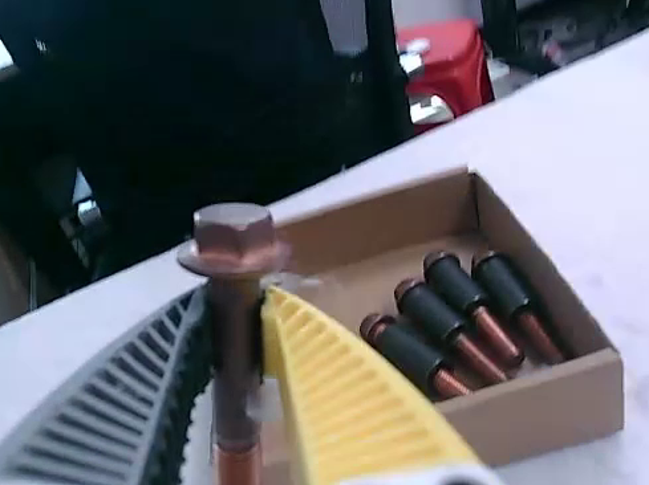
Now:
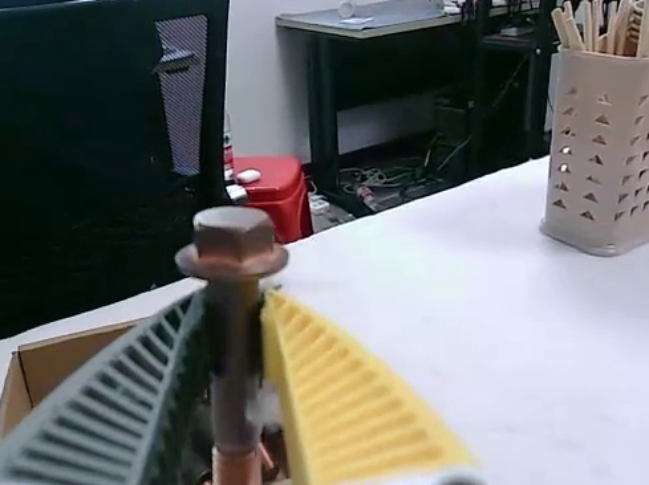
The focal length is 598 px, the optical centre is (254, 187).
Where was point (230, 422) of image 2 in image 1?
on the gripper
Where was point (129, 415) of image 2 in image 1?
on the gripper
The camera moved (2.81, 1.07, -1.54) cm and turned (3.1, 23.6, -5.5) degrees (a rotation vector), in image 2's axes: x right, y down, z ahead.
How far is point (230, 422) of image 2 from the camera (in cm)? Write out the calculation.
In image 1: it moves with the camera, so can't triangulate
Estimated depth ≈ 13.1 cm
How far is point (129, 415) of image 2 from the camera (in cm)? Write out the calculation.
In image 1: it moves with the camera, so can't triangulate
Estimated depth ≈ 9.2 cm
